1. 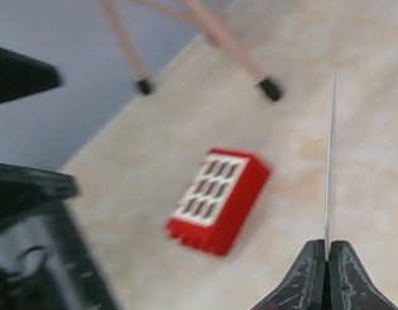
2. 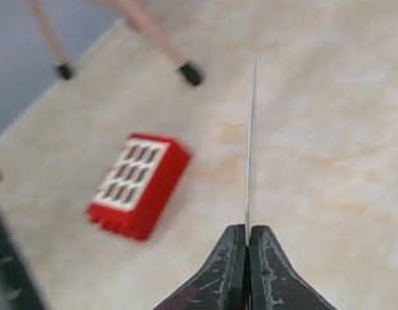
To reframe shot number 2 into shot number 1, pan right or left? Left.
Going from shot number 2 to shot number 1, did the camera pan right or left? Left.
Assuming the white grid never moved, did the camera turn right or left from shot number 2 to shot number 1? Left.
